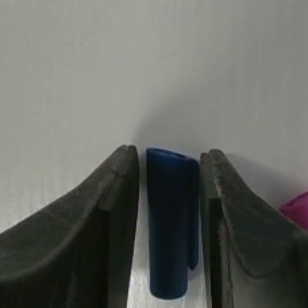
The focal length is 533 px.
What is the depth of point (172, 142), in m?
0.152
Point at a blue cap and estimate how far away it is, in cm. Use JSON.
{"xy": [172, 220], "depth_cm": 14.6}
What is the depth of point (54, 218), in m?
0.094
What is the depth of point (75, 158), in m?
0.155
